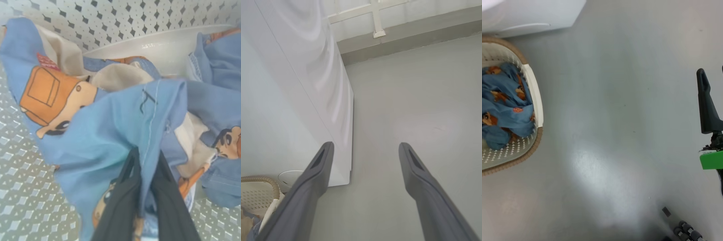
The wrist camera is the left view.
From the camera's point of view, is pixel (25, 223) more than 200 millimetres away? No
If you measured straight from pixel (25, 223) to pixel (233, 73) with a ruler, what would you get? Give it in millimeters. Roughly 196 millimetres in a straight line.
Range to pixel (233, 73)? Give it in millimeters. Approximately 147 millimetres.
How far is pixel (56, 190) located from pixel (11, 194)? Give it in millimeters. Around 40 millimetres.
